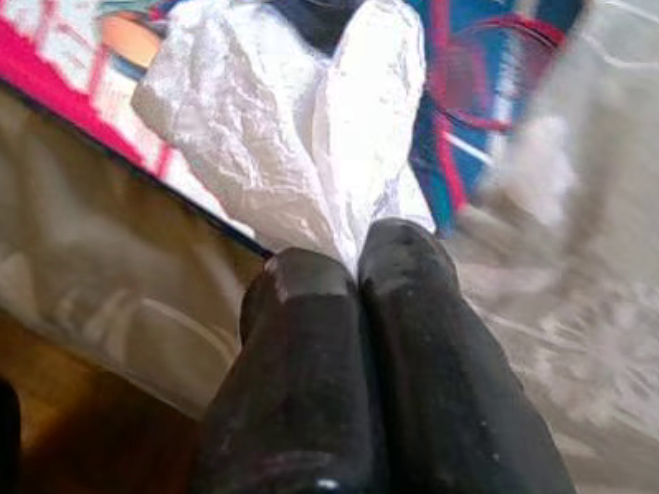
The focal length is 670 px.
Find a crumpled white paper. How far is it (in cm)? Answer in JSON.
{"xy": [283, 111], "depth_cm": 10.1}
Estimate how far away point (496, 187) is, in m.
0.24
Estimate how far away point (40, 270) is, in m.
0.26
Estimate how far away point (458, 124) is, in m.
0.23
